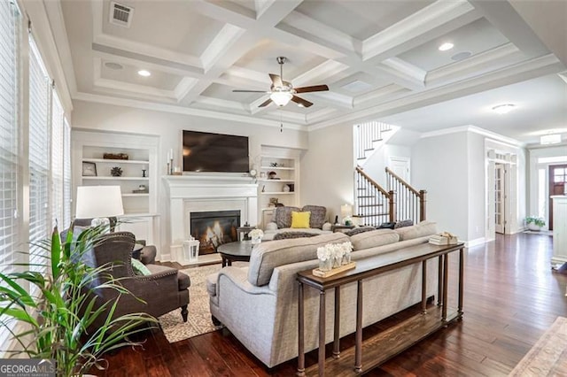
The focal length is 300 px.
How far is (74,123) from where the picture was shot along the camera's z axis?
4855mm

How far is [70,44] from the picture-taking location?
333cm

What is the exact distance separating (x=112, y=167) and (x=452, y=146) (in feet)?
24.4

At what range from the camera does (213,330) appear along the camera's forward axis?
288 cm

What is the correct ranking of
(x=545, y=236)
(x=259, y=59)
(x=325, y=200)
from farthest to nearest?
(x=545, y=236), (x=325, y=200), (x=259, y=59)

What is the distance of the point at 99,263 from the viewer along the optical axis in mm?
2398

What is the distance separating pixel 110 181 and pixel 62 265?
4.80m

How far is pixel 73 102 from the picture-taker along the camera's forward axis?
15.9 feet

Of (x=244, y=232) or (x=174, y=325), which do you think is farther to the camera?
(x=244, y=232)

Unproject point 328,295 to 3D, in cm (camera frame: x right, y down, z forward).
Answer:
(36, 86, 240)

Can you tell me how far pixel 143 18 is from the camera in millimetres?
3076

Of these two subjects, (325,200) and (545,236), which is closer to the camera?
(325,200)

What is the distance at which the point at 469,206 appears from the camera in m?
6.89

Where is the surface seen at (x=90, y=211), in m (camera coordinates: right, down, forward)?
(-1.81, 0.22, 2.80)

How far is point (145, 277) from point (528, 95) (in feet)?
19.4

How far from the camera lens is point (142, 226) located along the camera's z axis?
5453mm

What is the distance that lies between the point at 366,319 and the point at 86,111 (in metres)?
5.21

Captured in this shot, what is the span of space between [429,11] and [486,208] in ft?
20.4

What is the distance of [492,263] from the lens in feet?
17.7

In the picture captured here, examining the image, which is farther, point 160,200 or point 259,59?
point 160,200

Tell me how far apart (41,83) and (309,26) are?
2613 millimetres

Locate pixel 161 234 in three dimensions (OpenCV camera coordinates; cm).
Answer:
(-229, 87, 561)

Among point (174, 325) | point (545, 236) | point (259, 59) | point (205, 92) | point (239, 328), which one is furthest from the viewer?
point (545, 236)
